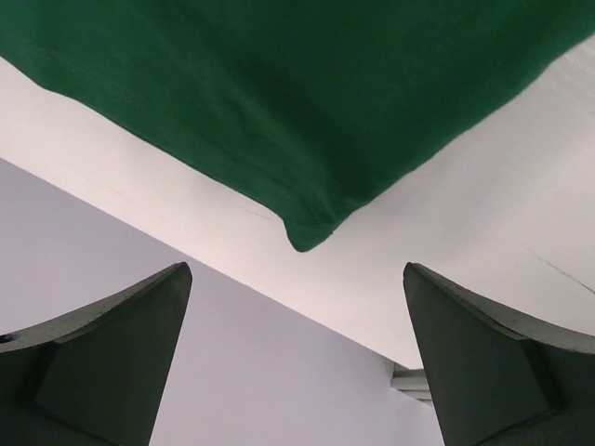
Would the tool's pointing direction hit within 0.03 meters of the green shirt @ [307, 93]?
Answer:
no
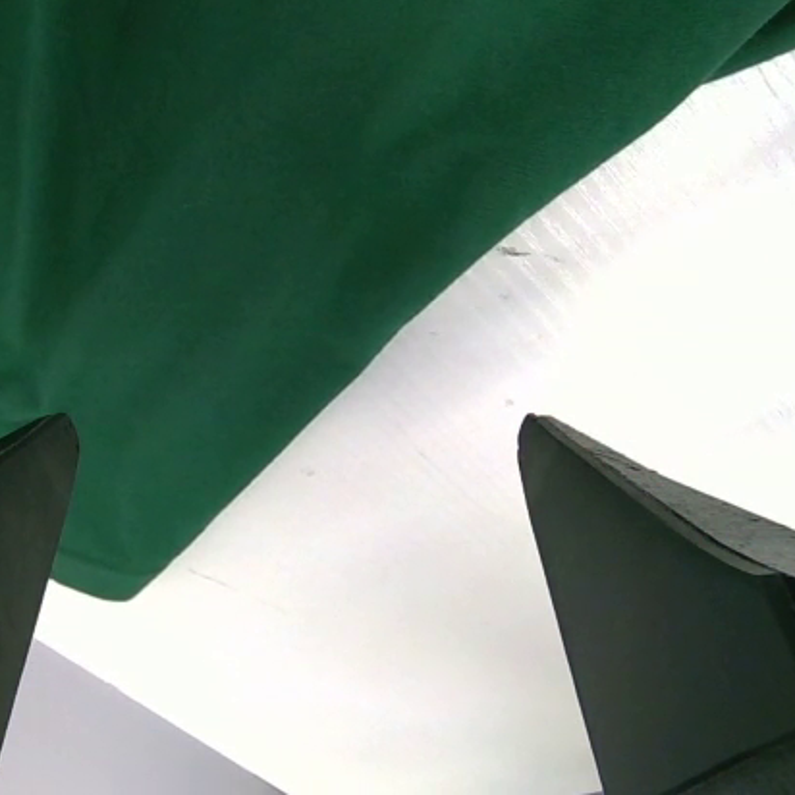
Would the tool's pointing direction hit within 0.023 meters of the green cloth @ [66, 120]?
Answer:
no
